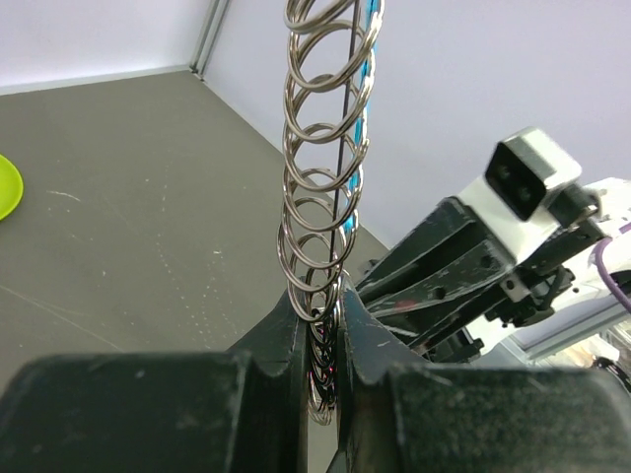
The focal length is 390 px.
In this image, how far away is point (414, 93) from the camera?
2.383 ft

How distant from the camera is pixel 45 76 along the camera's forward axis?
2.086 ft

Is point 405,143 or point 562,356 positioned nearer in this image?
point 405,143

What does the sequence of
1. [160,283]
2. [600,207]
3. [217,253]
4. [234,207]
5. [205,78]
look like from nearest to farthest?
[600,207] → [160,283] → [217,253] → [234,207] → [205,78]

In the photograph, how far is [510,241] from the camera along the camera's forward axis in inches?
9.10

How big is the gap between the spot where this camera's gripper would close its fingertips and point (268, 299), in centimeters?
46.0

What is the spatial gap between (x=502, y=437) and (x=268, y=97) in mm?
926

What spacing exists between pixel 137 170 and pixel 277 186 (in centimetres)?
26.3

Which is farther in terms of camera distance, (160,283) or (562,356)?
(562,356)

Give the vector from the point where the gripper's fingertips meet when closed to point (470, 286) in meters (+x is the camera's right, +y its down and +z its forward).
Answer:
(0.085, 0.009, 0.070)

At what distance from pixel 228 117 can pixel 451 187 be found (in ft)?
1.633

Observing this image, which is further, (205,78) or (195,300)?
(205,78)

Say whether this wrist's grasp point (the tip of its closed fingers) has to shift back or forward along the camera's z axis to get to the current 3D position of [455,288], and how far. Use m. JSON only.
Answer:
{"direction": "forward", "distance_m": 0.072}

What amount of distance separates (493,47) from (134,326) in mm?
690

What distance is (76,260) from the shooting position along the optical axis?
1.572ft

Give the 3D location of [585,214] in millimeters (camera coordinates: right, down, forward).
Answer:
(141, -12, 203)

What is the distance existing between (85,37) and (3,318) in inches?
19.73

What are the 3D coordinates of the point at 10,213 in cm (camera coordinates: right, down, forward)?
(-38.6, -3.0, 47.3)

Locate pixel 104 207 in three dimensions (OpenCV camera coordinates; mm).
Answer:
(-309, -42, 546)

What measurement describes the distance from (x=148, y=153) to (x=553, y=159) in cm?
62.3

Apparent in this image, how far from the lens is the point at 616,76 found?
0.580 m

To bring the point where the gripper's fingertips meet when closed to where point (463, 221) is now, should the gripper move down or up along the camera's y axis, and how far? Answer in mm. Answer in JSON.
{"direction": "up", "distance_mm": 29}

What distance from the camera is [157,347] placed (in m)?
0.466

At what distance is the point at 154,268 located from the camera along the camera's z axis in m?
0.528

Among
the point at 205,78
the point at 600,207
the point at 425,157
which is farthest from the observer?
the point at 205,78

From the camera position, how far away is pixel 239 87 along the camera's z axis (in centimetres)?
90.9

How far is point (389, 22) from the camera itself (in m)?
0.696
